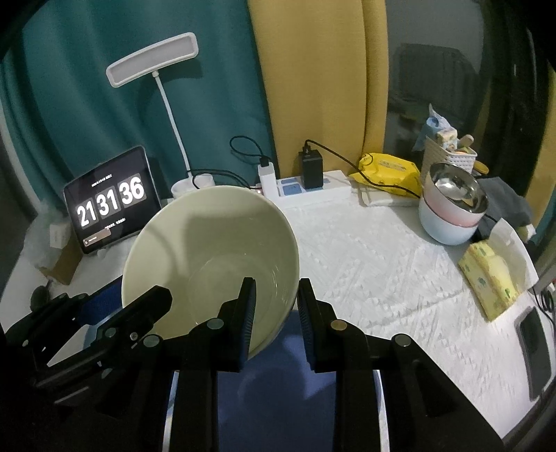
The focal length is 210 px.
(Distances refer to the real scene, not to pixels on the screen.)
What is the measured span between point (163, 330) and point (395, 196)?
0.410 metres

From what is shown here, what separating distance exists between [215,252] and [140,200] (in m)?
0.328

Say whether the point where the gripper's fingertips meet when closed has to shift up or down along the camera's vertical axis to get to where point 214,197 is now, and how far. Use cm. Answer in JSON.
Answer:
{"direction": "up", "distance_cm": 5.8}

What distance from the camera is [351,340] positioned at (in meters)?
0.068

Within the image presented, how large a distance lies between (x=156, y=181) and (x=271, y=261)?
453mm

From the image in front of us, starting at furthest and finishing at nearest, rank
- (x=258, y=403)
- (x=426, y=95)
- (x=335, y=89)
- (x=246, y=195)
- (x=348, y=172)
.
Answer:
(x=426, y=95) > (x=348, y=172) > (x=335, y=89) > (x=258, y=403) > (x=246, y=195)

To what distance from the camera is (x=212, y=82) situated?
0.311 metres

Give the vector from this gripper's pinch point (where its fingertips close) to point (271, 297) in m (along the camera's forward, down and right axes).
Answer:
(0.023, 0.016, -0.004)

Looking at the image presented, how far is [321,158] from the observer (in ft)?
1.181

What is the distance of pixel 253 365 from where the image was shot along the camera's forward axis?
207mm

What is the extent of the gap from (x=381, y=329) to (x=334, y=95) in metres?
0.368

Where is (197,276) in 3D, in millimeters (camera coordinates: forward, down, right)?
(171, 43, -66)

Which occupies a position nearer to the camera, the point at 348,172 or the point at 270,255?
the point at 270,255

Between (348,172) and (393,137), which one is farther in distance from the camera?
(393,137)

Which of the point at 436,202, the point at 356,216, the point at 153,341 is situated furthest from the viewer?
the point at 356,216

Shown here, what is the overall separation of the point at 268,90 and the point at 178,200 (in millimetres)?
283

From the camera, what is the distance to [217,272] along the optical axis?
17.2cm

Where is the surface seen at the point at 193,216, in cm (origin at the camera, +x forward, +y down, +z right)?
(15.5, -0.8, -6.2)

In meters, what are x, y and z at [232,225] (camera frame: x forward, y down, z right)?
(0.162, -0.001, -0.033)

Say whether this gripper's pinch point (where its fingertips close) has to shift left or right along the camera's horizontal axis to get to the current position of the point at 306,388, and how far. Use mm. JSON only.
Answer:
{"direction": "right", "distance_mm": 32}

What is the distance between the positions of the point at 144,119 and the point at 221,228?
1.241ft

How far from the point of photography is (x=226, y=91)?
33.3 centimetres

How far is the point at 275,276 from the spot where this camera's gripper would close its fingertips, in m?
0.028

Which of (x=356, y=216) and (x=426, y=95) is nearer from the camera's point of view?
(x=356, y=216)

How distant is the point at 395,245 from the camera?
1.004 ft

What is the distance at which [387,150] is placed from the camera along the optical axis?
0.554 metres

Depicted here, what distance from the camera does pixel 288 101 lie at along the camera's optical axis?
0.326 m
